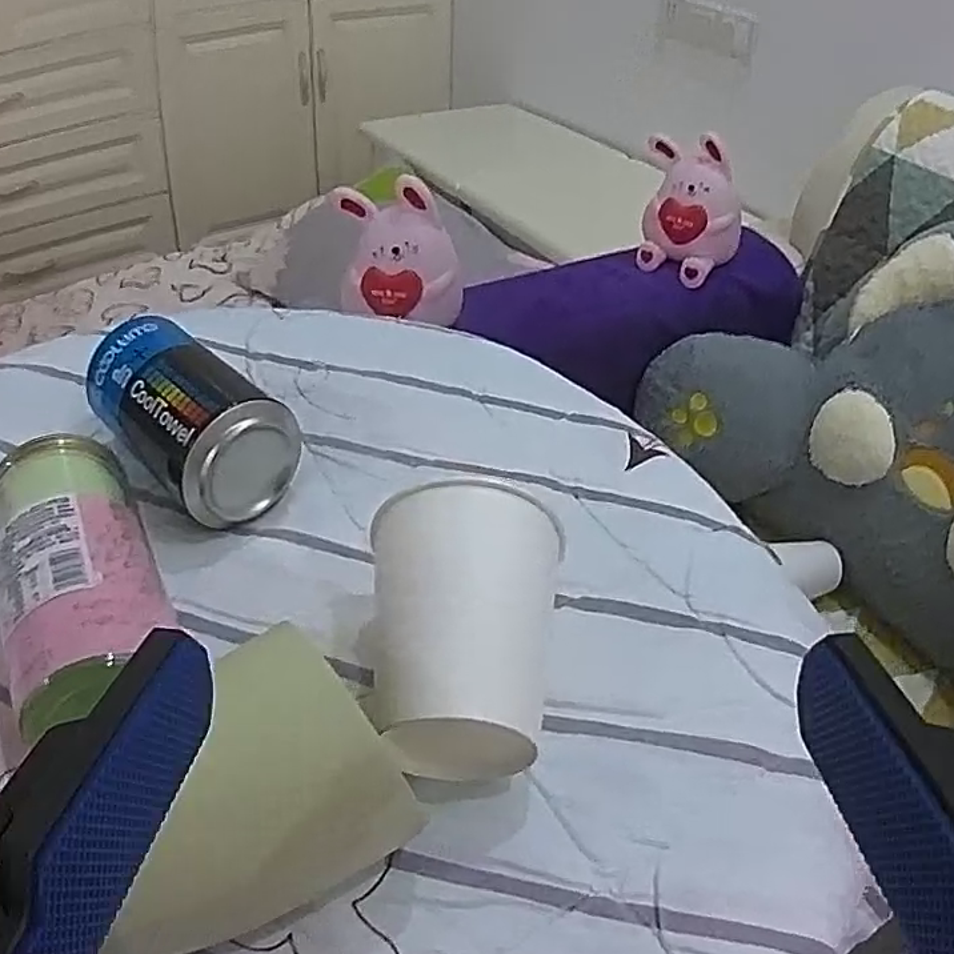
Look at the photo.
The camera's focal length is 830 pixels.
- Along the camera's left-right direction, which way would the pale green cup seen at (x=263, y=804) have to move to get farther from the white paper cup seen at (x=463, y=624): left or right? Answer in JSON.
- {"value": "left"}
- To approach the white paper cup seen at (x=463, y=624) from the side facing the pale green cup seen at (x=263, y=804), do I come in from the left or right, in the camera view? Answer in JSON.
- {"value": "left"}
